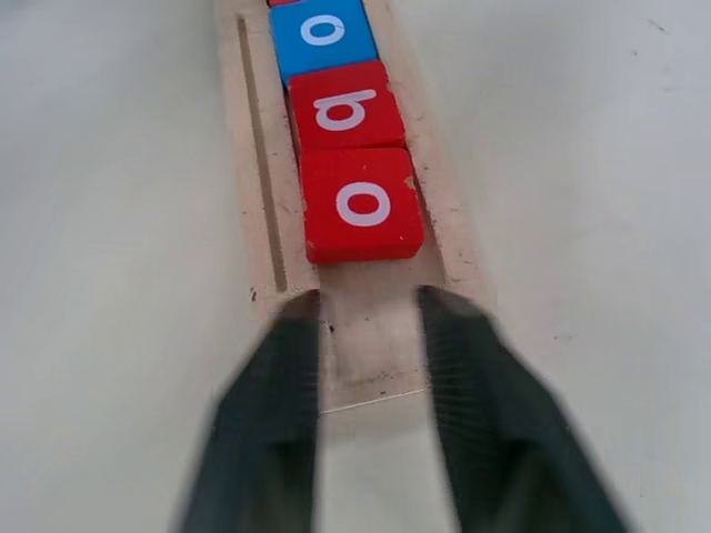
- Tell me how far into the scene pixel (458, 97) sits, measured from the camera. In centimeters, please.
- Approximately 14.7 cm.
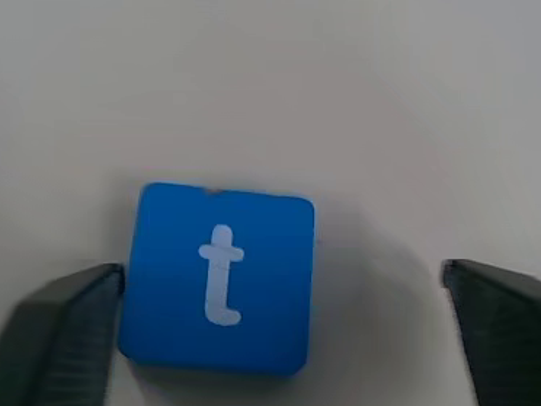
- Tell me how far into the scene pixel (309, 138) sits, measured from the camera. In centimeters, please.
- Approximately 12.4 cm.
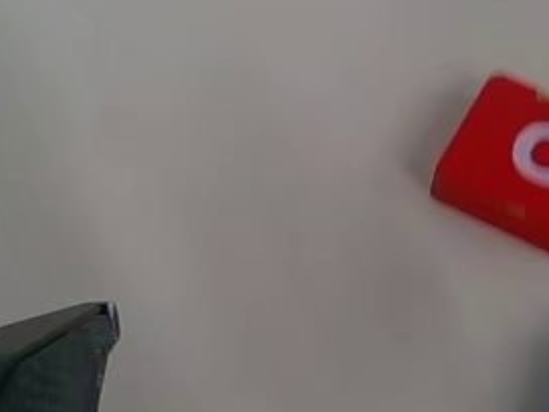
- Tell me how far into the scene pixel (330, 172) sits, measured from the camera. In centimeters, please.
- Approximately 18.5 cm.
